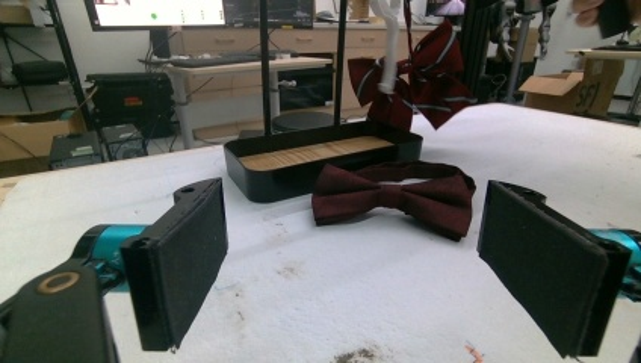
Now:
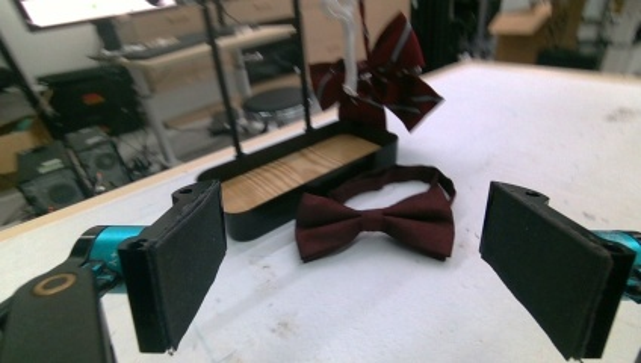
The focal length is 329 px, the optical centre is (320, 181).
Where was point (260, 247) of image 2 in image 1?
[275, 209]
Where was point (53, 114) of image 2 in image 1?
[93, 109]
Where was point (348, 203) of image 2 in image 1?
hidden
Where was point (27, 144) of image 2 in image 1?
[65, 130]
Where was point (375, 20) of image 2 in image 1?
hidden
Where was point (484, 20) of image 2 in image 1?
[515, 82]
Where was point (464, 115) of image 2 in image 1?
[490, 137]
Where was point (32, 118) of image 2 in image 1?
[74, 110]
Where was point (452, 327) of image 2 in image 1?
[462, 293]
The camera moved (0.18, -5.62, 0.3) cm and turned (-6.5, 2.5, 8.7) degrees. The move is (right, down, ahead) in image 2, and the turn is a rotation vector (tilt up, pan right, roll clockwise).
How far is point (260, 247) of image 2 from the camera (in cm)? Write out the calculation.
Same point in image 1: (275, 209)
Lens distortion: small
With the camera's turn undone = (275, 209) rotated by (6.5, -2.5, -8.7) degrees = (262, 179)
Shift in y = 179 - 247 = -68 px
Pixels from centre = 179 - 181 = -2 px
Depth = (focal length · move down - pixels from centre · move ahead) / shift = (329 · (-5.62) - (-2) · 0.3) / (-68) = (-1848.98 - (-0.6)) / (-68) = -1848.38 / (-68) = 27.2 cm
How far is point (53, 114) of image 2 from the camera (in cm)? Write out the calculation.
Same point in image 1: (93, 109)
Lens distortion: small
With the camera's turn undone = (93, 109) rotated by (6.5, -2.5, -8.7) degrees = (53, 105)
Shift in y = 105 - 114 = -9 px, too small to triangulate
Estimated depth ≈ 221.5 cm
